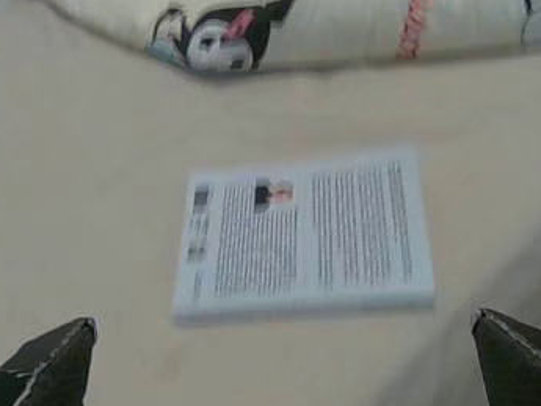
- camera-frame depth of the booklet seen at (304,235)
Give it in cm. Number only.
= 52.4
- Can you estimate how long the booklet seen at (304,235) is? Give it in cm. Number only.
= 19.8
